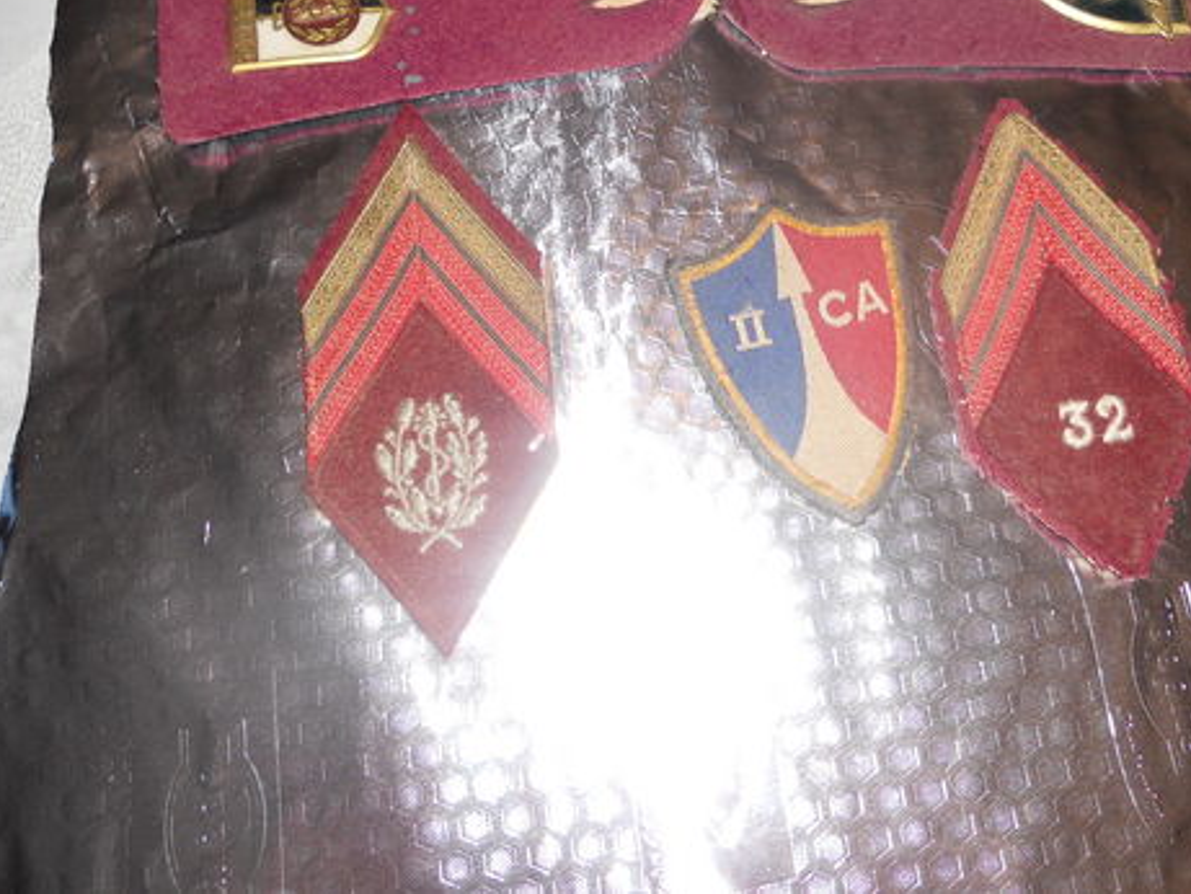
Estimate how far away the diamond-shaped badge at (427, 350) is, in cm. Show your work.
Edges: (416, 114), (441, 651)
Real size ≈ 11.6 cm
Size in the image = √((441 - 416)² + (651 - 114)²) = 538 px
Focal length ≈ 1210 px
Depth = focal length × real size / size in the image = 1210 × 11.6 / 538 = 26.1 cm
